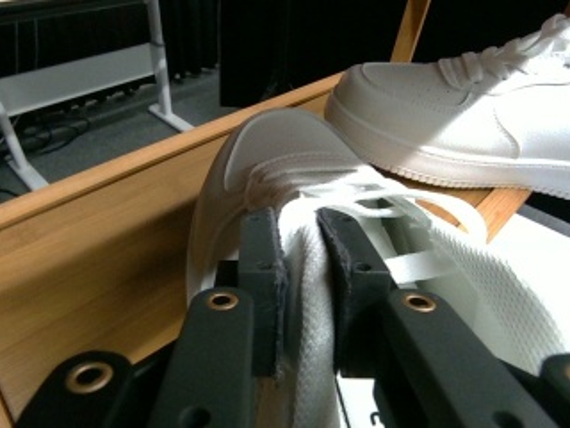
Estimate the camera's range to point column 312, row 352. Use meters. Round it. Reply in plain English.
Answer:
Point column 312, row 352 lies at roughly 0.08m from the camera.
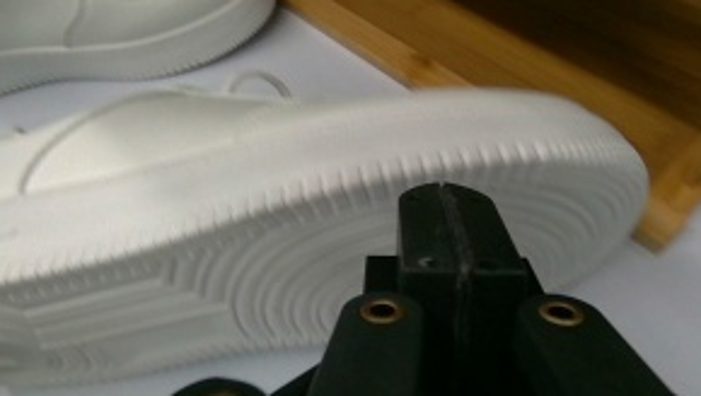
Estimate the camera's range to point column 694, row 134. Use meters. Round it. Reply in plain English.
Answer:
Point column 694, row 134 lies at roughly 0.25m from the camera.
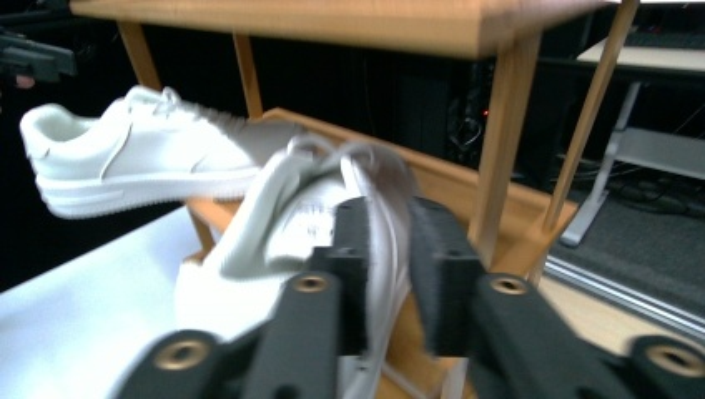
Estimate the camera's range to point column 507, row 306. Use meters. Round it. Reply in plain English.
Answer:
Point column 507, row 306 lies at roughly 0.06m from the camera.
